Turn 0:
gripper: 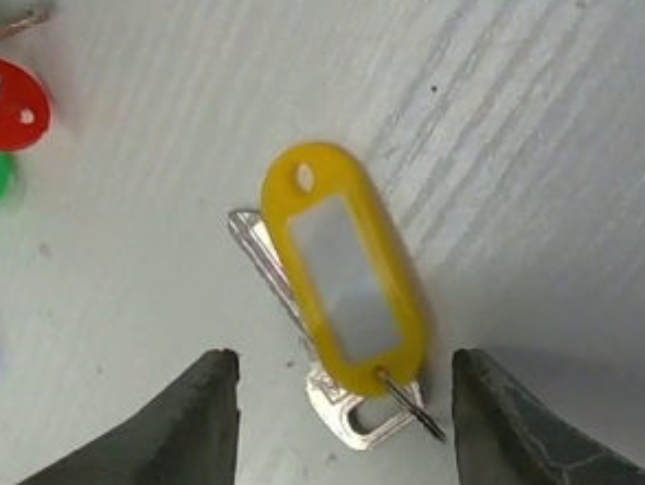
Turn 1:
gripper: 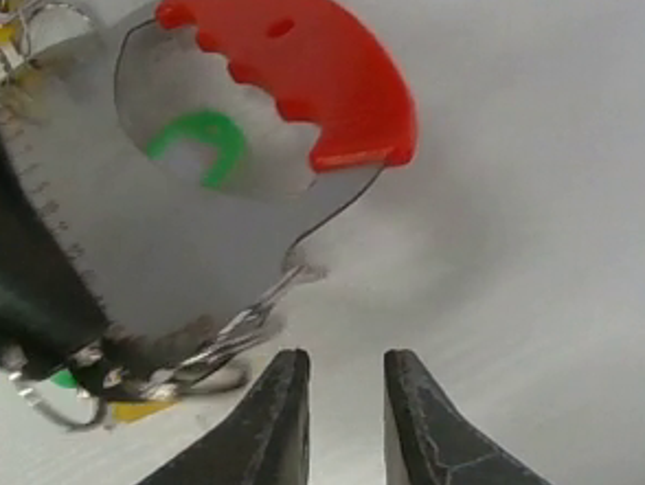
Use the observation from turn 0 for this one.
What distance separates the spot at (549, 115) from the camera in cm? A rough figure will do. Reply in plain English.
That's 13 centimetres.
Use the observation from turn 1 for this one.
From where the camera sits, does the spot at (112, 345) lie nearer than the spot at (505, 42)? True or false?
True
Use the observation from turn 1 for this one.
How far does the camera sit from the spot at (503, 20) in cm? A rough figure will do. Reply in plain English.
Approximately 23 centimetres.
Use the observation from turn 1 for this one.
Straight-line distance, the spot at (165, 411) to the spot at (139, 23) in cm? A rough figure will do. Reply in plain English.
~11 centimetres
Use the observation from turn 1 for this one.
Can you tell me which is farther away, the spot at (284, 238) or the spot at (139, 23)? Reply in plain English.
The spot at (139, 23) is the more distant one.
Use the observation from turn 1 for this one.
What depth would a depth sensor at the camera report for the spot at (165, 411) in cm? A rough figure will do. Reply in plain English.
Roughly 23 centimetres from the viewpoint.
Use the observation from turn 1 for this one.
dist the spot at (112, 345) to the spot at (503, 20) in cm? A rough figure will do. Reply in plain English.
Roughly 14 centimetres in a straight line.
